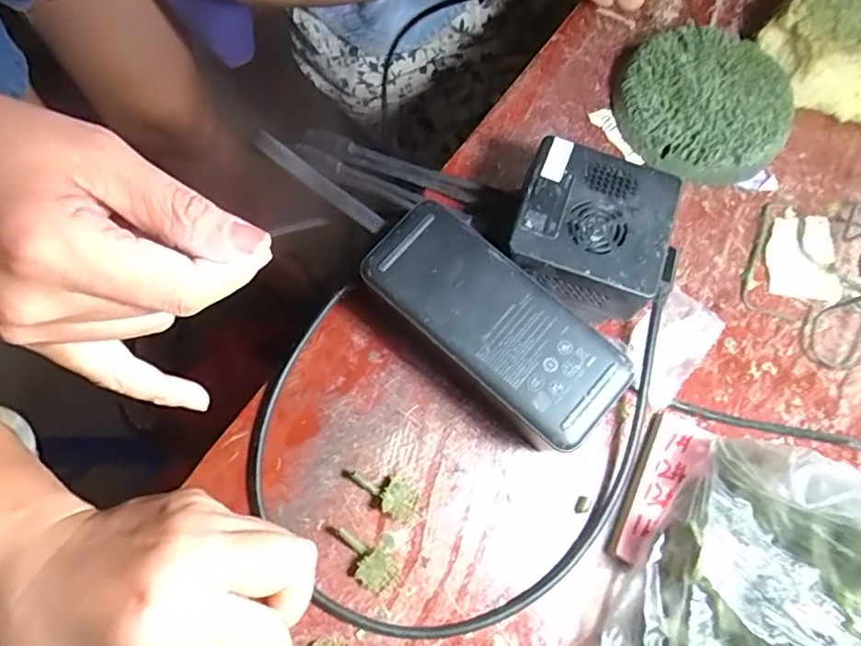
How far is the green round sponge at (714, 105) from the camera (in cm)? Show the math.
Endpoints: (611, 105), (794, 105)
Physical size ≈ 11.5 cm
Size in the image = 794 − 611 = 183 px
Focal length ≈ 560 px
Depth = focal length × physical size ÷ size in the image = 560 × 11.5 ÷ 183 = 35.2 cm
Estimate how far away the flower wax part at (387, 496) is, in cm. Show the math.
Endpoints: (354, 470), (405, 521)
Physical size ≈ 3.5 cm
Size in the image = √((405 − 354)² + (521 − 470)²) = 72 px
Depth = focal length × physical size ÷ size in the image = 560 × 3.5 ÷ 72 = 27.2 cm
